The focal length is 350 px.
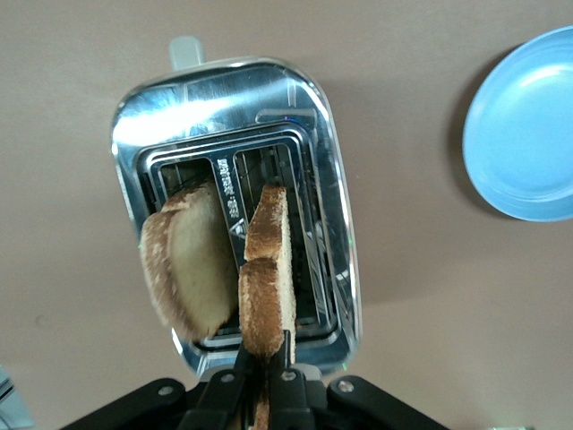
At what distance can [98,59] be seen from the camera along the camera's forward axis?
15.02 inches

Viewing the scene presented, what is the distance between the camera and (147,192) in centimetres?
23.9

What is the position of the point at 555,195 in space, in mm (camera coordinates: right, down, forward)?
(303, -26, 391)

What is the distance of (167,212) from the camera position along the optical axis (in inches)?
8.60

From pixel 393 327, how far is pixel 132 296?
0.358 meters

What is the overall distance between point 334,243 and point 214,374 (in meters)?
0.143

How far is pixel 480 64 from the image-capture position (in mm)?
364

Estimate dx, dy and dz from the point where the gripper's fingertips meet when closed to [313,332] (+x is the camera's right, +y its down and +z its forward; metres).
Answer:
(0.029, 0.026, 0.105)

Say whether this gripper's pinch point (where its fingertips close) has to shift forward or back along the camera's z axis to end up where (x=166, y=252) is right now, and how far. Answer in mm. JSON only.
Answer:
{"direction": "forward", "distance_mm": 40}

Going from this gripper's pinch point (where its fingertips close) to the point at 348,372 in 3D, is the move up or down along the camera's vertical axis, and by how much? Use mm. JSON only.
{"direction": "down", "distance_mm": 157}

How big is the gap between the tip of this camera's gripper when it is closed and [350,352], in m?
0.132

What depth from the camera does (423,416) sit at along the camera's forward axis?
95mm

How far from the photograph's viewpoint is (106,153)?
41.2 centimetres

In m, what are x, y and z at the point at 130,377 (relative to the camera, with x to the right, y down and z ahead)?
(-0.238, 0.238, 0.516)

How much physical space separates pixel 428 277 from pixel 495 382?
0.651 feet

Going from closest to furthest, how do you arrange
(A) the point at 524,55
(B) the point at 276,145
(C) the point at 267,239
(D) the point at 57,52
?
(C) the point at 267,239, (B) the point at 276,145, (A) the point at 524,55, (D) the point at 57,52

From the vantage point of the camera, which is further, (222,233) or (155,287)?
(222,233)

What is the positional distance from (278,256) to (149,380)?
46.4 cm

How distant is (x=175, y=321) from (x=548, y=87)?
1.385ft

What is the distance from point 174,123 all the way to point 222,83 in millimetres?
40

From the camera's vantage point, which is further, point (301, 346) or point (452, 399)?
point (452, 399)

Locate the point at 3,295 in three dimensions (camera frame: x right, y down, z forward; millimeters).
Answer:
(-401, 107, 482)

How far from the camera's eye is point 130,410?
0.326ft

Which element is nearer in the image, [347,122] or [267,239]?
[267,239]

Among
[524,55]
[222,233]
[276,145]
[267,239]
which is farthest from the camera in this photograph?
[524,55]

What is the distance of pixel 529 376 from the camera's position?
0.481m

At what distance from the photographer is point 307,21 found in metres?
0.361
